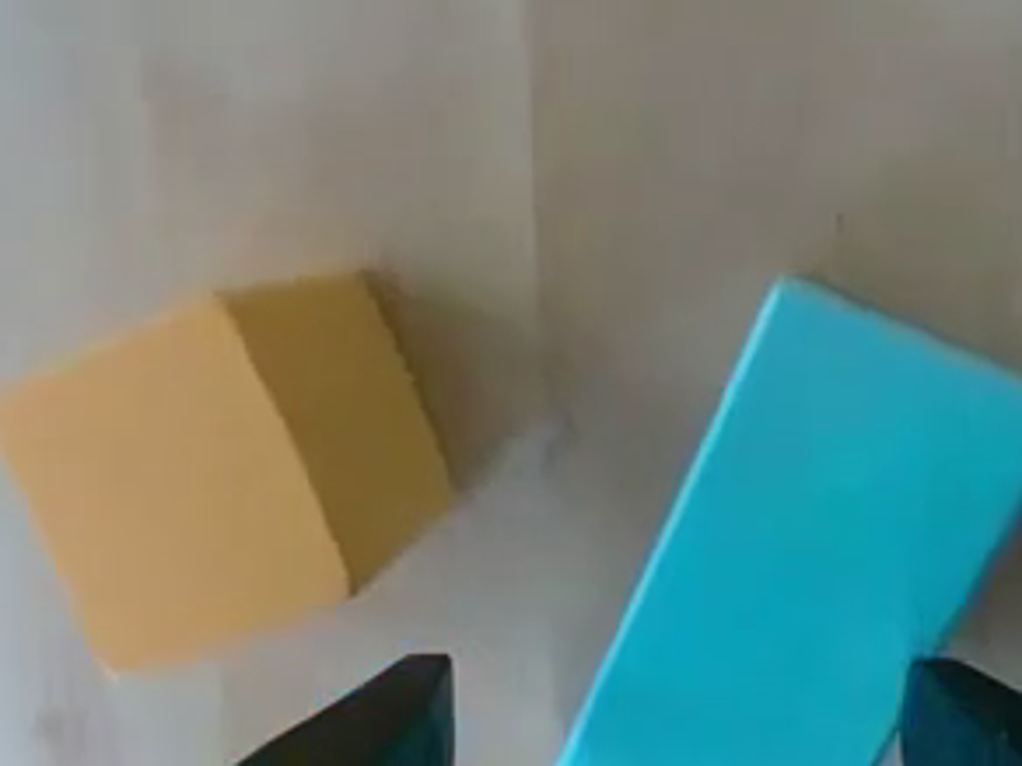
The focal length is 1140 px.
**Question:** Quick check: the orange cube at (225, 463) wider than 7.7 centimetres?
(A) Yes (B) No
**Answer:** B

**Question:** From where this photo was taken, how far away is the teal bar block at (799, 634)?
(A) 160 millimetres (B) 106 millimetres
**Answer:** B

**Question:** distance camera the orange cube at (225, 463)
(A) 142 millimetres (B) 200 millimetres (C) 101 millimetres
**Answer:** C

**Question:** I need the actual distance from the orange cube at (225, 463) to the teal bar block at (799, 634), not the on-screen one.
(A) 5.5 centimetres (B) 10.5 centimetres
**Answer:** A

